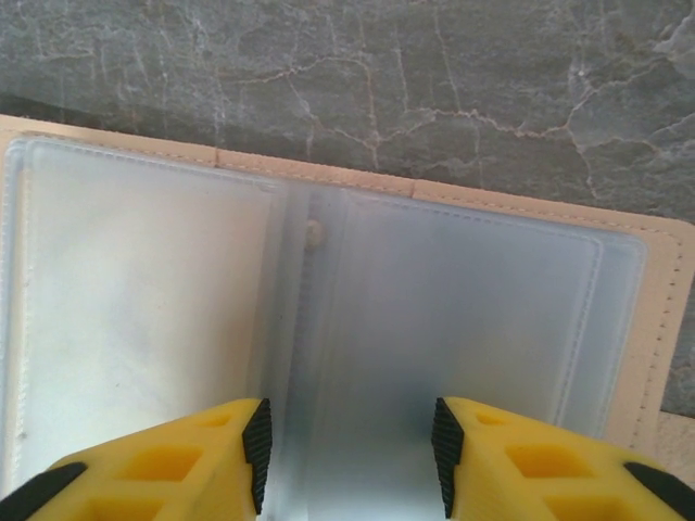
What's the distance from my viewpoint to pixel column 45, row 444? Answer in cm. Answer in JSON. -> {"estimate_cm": 9.9}
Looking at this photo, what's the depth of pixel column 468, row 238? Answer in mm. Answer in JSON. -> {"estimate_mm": 87}
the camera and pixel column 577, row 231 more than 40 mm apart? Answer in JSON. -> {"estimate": true}
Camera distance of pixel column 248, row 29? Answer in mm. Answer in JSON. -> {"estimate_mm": 92}
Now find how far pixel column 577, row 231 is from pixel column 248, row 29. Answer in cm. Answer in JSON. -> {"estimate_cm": 8.2}
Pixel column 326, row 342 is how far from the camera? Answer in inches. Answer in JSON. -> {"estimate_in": 3.7}
